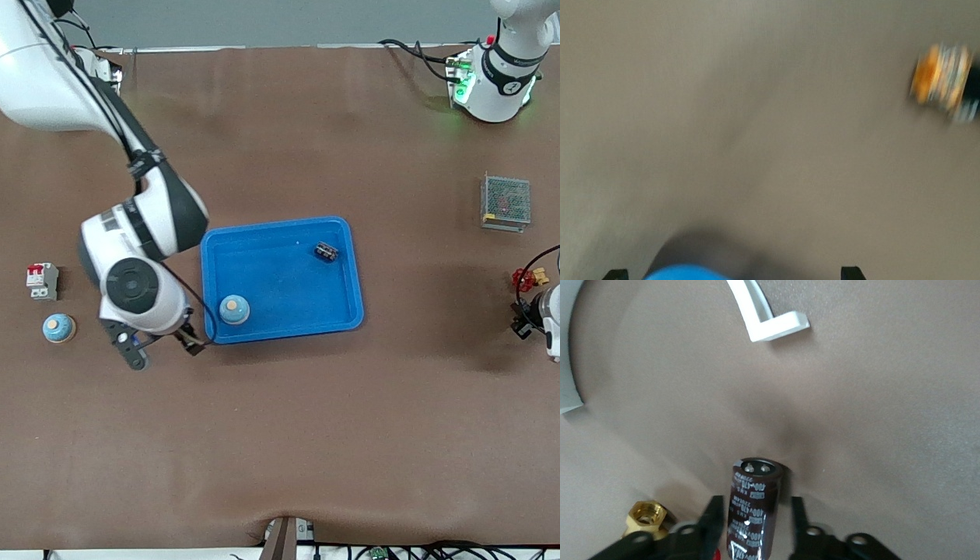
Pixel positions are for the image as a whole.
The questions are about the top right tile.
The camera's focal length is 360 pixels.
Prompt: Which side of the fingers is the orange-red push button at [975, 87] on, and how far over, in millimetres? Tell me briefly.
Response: From here, 157 millimeters to the right.

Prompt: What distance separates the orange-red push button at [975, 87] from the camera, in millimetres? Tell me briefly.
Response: About 240 millimeters.

